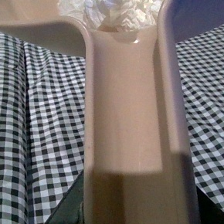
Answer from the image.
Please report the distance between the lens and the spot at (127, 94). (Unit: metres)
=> About 0.105 m.
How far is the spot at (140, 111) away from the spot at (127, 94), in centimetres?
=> My estimate is 0.8 cm.
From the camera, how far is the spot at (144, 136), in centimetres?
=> Approximately 9.5 cm.
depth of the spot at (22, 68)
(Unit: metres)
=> Around 0.716 m.
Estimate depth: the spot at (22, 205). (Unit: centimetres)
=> I'd say 38.6 cm.
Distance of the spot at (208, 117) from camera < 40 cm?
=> No.
